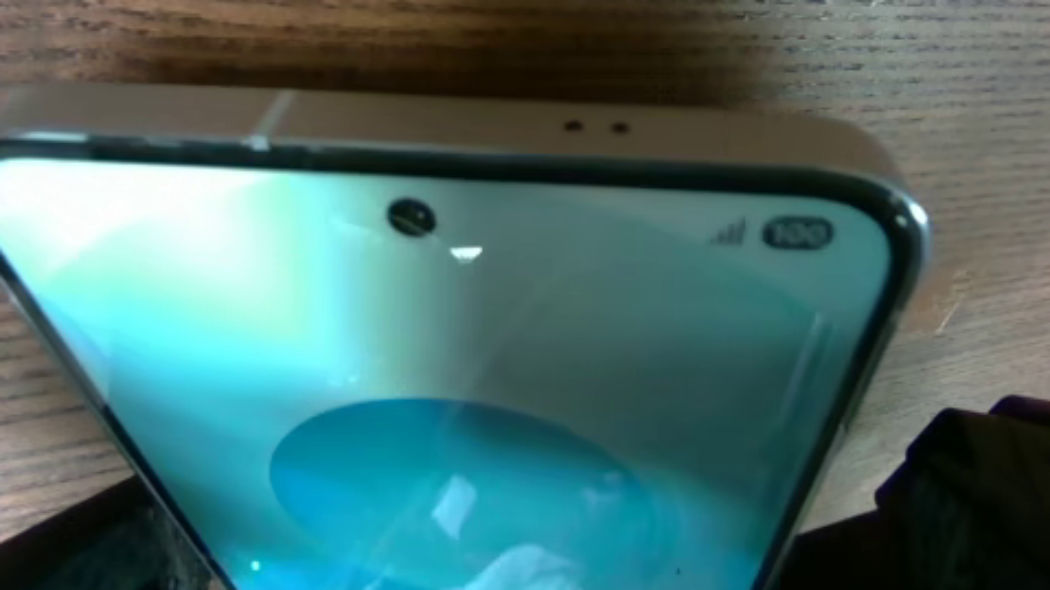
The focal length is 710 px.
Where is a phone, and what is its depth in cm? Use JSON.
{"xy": [465, 338], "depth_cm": 6.1}
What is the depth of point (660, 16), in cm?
8.7
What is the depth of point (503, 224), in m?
0.05
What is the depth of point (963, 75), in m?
0.12
